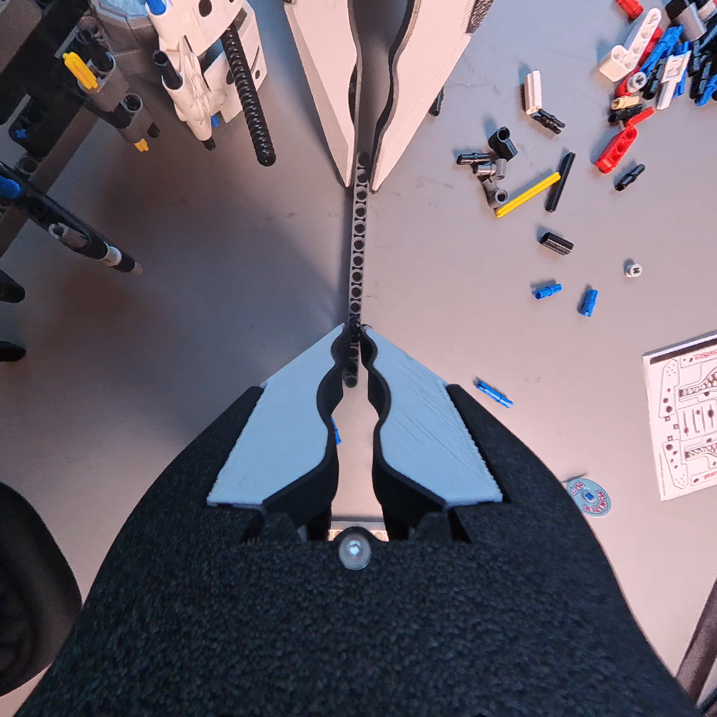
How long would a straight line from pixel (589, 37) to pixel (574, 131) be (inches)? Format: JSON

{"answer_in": 1.8}

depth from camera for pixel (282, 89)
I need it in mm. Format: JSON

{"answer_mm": 147}

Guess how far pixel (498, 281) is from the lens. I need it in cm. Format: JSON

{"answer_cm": 17.4}

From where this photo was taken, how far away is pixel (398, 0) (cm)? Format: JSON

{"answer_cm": 14.7}

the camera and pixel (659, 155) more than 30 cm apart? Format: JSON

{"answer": false}

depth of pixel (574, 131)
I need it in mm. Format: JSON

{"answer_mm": 166}

